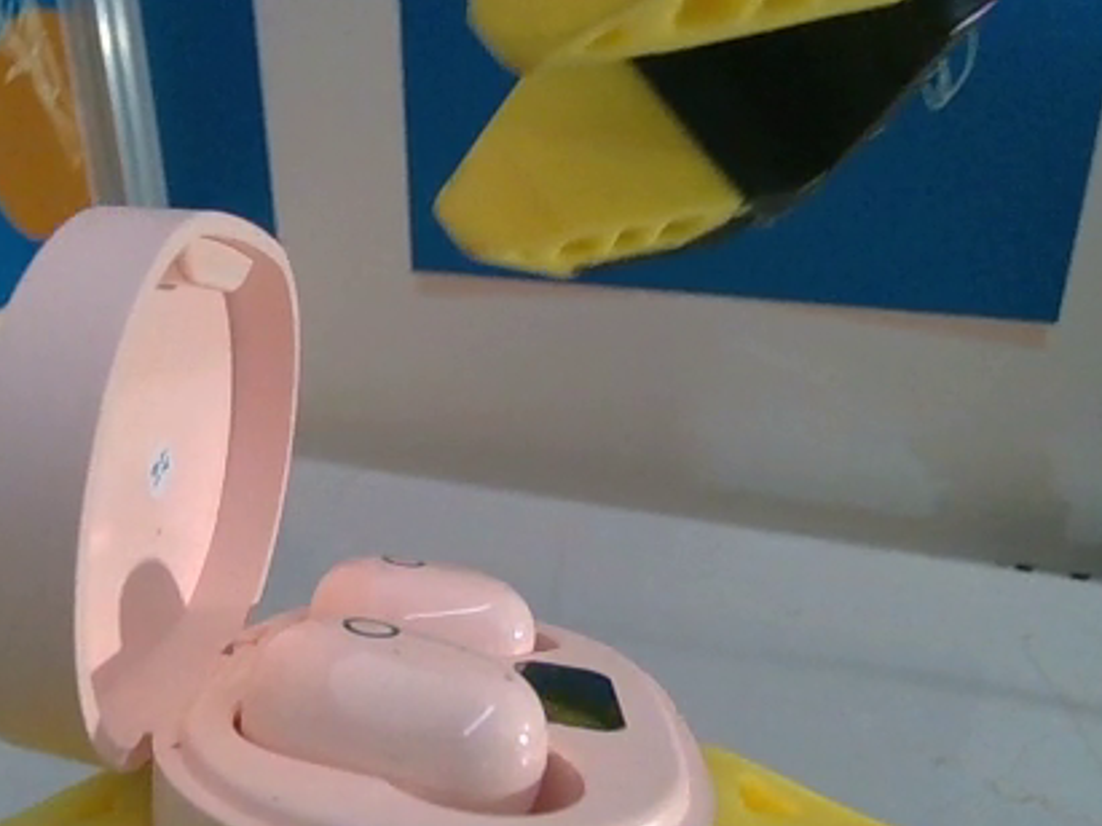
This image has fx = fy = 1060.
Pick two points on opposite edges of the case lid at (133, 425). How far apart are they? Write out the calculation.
Actual span ~ 3.7 cm
Opposite edges: (63, 754), (179, 214)
Apparent span = sqrt((179 - 63)**2 + (754 - 214)**2) = 552 px
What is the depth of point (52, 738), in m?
0.070
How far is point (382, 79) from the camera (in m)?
0.725
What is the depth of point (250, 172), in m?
0.795
